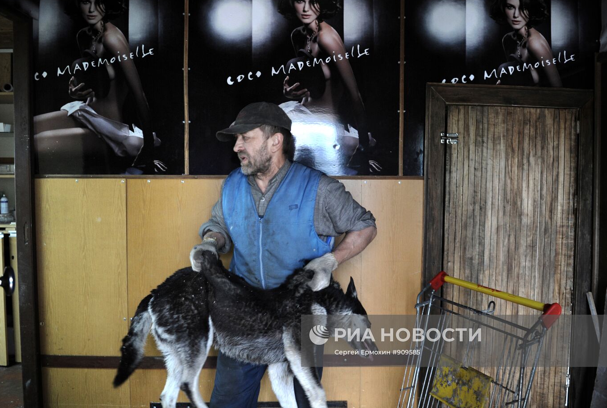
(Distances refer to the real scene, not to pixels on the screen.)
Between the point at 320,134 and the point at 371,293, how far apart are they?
1069 millimetres

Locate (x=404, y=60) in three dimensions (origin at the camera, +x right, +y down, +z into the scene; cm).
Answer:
(64, -91, 251)

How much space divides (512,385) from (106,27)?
3.40m

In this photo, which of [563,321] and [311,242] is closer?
[311,242]

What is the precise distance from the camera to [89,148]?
8.14ft

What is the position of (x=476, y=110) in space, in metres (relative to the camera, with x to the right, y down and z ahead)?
(1.12, -0.60, 2.55)

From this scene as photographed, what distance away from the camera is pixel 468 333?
2.58 meters

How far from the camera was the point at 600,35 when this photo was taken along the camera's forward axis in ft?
8.45

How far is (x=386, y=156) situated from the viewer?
2.52m

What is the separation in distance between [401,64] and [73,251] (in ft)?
7.89

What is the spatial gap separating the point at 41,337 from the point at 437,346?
8.12 ft

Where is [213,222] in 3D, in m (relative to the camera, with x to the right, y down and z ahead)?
(-0.54, 0.11, 2.35)

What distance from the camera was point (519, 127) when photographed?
2.58 m

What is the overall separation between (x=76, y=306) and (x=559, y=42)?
11.7 feet

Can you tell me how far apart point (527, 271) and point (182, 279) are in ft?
7.28

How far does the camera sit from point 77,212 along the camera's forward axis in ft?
8.19

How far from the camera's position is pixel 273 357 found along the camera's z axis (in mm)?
2290

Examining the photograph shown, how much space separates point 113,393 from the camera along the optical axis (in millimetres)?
2522

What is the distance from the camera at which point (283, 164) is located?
2.34 m
